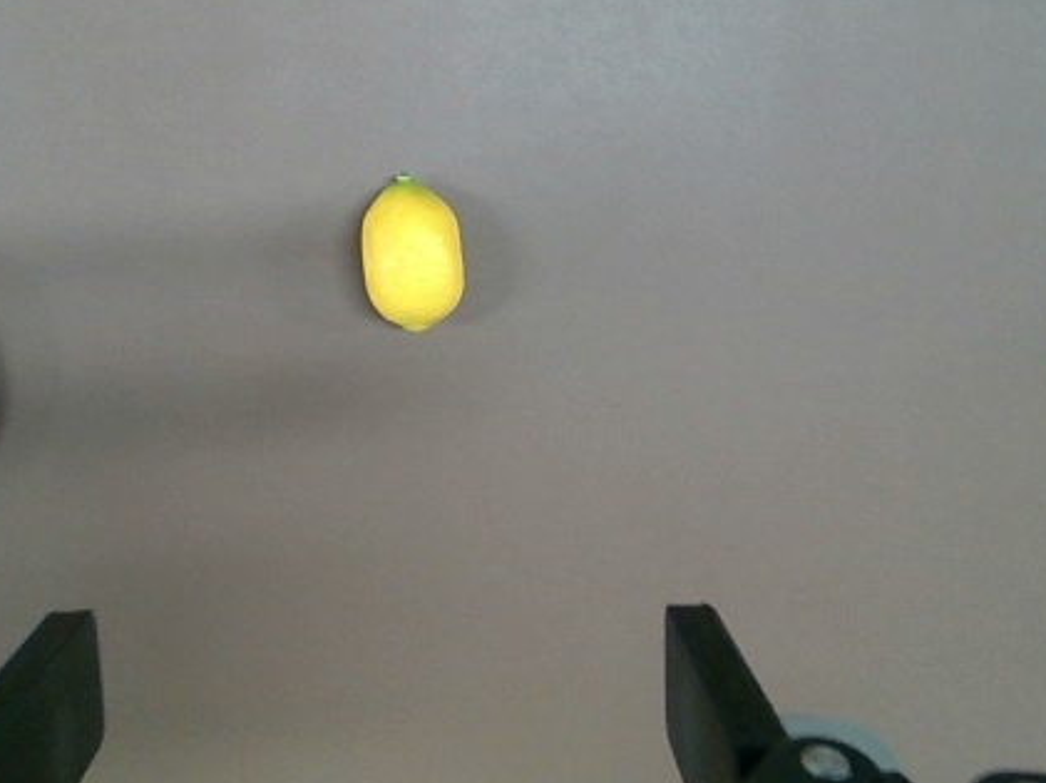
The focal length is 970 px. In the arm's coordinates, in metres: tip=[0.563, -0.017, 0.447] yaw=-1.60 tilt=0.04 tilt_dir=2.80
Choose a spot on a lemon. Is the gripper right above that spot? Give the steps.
Lemon: at (411, 247)
Going straight down, the gripper lands at: (429, 273)
Gap right in the picture ≈ -0.010 m
Gap up in the picture ≈ 0.015 m
Picture right, in the arm's axes = (cos(yaw), sin(yaw)) = (cos(-1.60), sin(-1.60)) = (-0.029, -1.000)
Picture up, in the arm's axes = (-sin(yaw), cos(yaw)) = (1.000, -0.029)
Move = gap right × picture right + gap up × picture up = -0.010 × (-0.029, -1.000) + 0.015 × (1.000, -0.029) = (0.015, 0.010) m
New position = tip + move = (0.563, -0.017) + (0.015, 0.010) = (0.578, -0.007) m
Length of the move = √(0.015² + 0.010²) = 0.018 m
Lined up (within 0.02 m)? 0.018 < 0.02, so yes
